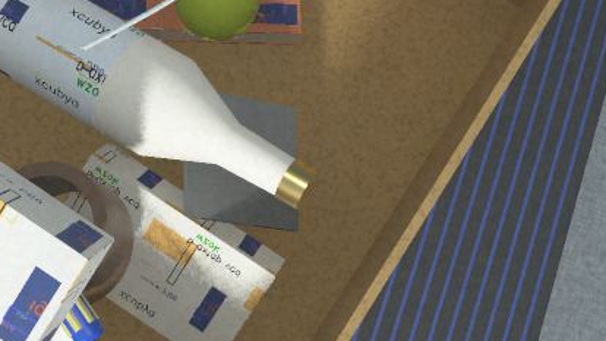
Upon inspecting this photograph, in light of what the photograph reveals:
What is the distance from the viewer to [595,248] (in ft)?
5.16

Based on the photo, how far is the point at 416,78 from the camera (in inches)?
36.52

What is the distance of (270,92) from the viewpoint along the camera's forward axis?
0.90m

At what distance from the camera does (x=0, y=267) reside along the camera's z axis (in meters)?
0.62

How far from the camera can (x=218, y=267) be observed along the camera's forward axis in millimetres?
772

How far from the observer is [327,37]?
0.92 meters

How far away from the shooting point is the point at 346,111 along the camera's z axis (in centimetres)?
90.7

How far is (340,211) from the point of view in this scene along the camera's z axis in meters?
0.88

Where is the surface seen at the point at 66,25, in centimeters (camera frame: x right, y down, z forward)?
(-16.1, -9.9, 72.9)

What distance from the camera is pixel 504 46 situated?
886 mm
